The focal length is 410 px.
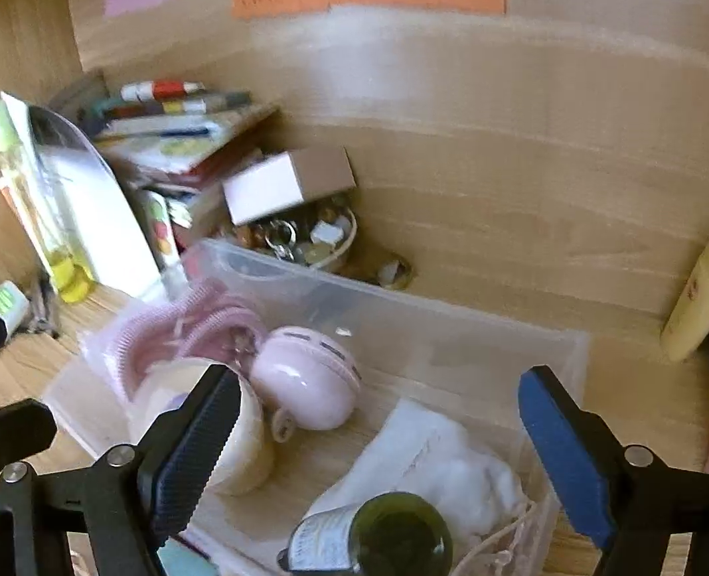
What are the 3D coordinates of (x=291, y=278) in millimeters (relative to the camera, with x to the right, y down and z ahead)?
(-39, -6, 250)

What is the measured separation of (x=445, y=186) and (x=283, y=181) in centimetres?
11.9

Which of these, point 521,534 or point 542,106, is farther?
point 542,106

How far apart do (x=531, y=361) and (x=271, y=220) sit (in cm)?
20.0

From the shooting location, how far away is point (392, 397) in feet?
0.840

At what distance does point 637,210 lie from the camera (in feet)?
0.764

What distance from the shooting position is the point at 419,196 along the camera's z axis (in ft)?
1.009

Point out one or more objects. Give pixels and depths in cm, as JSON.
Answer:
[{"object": "white cloth", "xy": [451, 462], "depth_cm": 16.0}, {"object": "green bottle", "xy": [378, 549], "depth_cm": 10.9}, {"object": "yellow tube", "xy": [703, 296], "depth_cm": 19.8}]

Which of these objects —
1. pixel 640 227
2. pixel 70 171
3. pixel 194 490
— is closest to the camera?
pixel 194 490

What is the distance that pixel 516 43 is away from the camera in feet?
0.671

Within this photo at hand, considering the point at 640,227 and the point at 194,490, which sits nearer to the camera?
the point at 194,490

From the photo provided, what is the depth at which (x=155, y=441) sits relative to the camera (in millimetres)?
77

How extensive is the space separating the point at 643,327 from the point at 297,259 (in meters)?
0.275

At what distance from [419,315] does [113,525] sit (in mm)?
183

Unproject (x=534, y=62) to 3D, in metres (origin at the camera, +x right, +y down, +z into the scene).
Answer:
(0.109, -0.139, 0.207)

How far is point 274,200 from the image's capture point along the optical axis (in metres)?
0.272

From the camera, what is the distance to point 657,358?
245 millimetres

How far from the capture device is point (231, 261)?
10.71 inches
